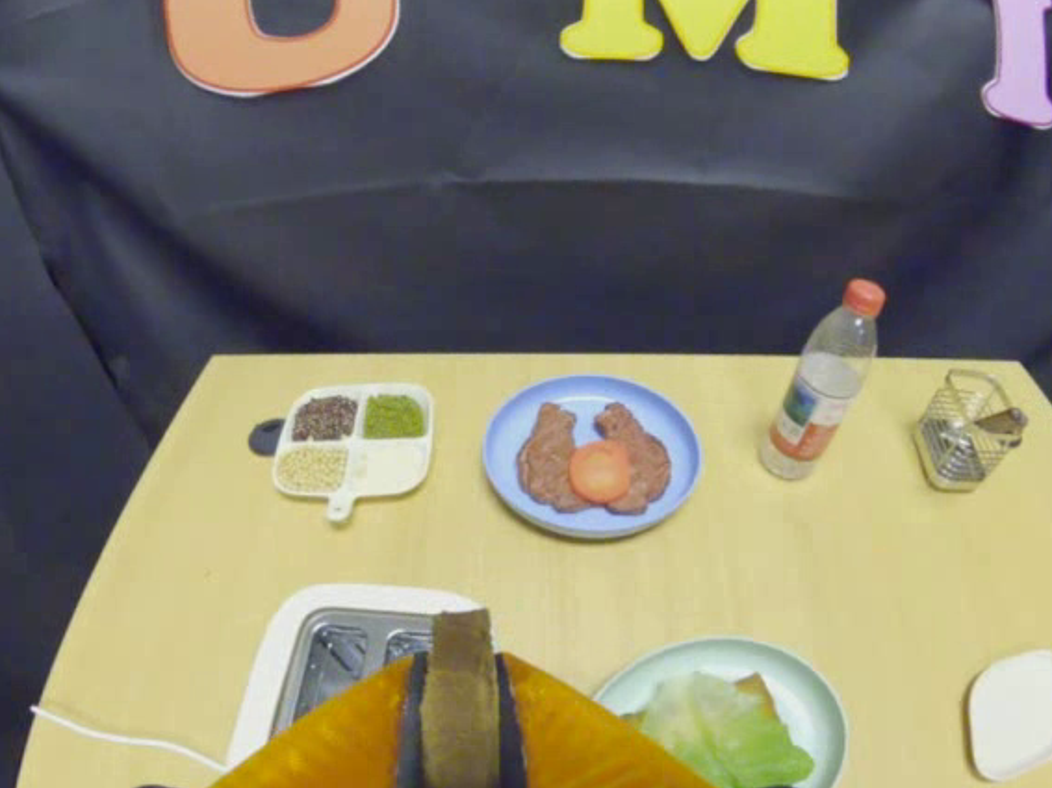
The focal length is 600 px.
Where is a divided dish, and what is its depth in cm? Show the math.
Location: (353, 442)
Opposite edges: (273, 452), (431, 452)
Apparent size = 431 - 273 = 158 px
Physical size: about 16.3 cm
Distance = focal length * physical size / apparent size = 600 * 16.3 / 158 = 61.9 cm
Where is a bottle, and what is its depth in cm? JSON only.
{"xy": [822, 384], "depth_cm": 45.2}
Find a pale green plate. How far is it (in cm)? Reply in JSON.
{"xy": [795, 677], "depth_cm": 35.3}
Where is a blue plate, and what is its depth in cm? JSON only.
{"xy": [590, 397], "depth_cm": 62.7}
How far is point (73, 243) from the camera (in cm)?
67.4
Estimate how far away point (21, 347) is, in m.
0.648
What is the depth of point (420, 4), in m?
0.520
